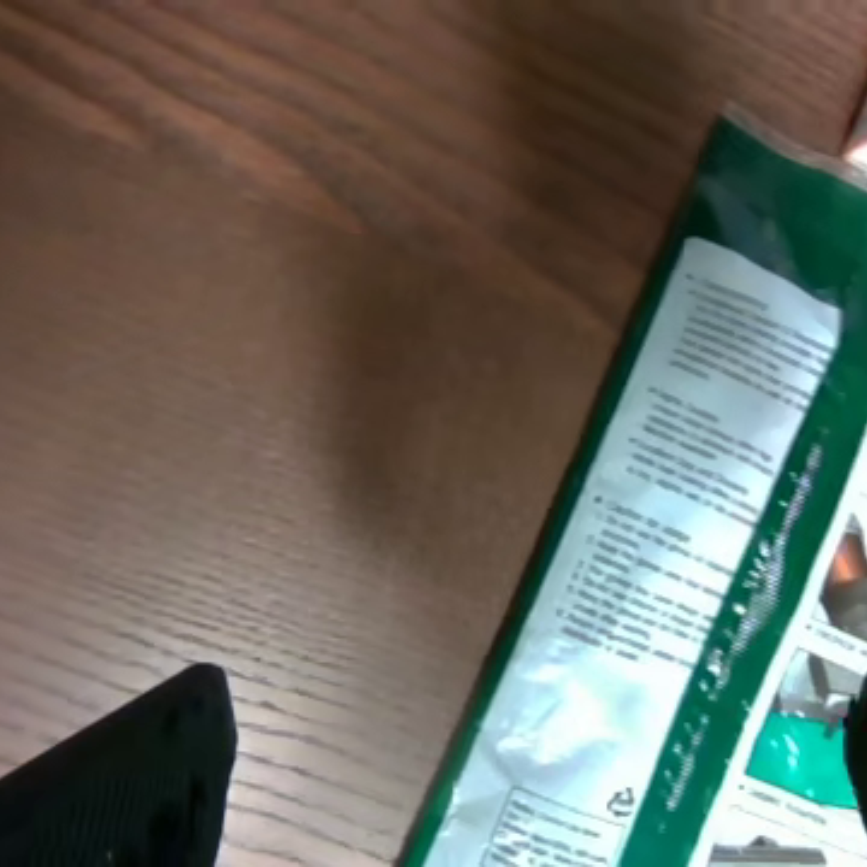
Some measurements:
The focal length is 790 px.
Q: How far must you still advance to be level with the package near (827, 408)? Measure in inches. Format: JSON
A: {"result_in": 5.4}
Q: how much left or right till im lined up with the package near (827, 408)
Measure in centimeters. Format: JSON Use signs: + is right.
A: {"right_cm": 8.5}
